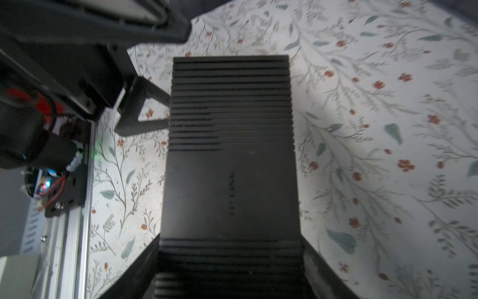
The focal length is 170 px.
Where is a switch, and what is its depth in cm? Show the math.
Position in the image: (230, 168)
Opposite edges: (165, 177), (296, 177)
Size in the image = 296 - 165 = 131 px
Physical size ~ 5.8 cm
Distance from the camera = focal length * physical size / size in the image = 170 * 5.8 / 131 = 7.5 cm
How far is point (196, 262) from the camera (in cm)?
6.8
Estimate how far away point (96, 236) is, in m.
0.268
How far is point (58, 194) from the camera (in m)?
0.302
